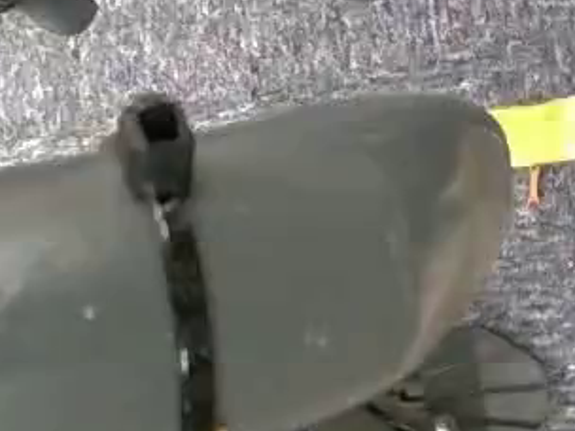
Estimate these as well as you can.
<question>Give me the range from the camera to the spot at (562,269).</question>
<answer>58.9 centimetres</answer>
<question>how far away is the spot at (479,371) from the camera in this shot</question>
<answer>60.4 centimetres</answer>
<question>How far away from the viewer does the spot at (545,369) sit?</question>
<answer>59.5 centimetres</answer>
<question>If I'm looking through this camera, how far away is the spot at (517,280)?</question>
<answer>59.9 centimetres</answer>
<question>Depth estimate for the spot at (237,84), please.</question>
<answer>66.3 centimetres</answer>
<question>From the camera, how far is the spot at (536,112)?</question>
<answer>59.0 centimetres</answer>
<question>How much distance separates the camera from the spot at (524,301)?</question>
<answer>59.7 centimetres</answer>
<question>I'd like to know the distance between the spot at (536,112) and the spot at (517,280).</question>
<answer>12.0 centimetres</answer>
